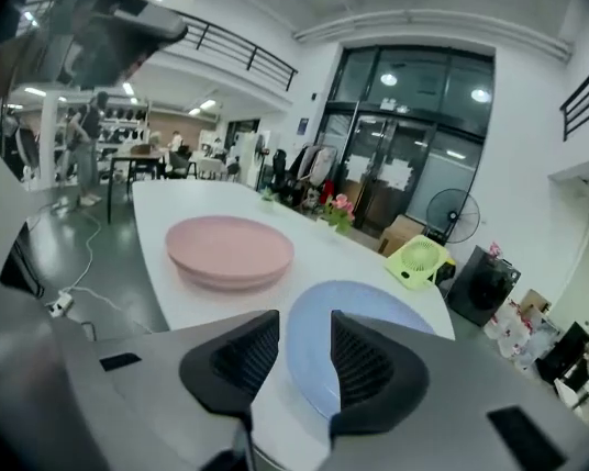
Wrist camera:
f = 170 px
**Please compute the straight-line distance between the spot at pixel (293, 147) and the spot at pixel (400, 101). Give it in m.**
2.943 metres

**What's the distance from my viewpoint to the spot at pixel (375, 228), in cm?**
345.3 centimetres

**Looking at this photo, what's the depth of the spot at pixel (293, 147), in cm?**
440.4 centimetres

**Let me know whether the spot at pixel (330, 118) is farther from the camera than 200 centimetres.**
yes

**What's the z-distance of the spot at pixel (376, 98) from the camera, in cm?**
293.5 centimetres

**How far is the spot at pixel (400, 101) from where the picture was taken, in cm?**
258.3 centimetres

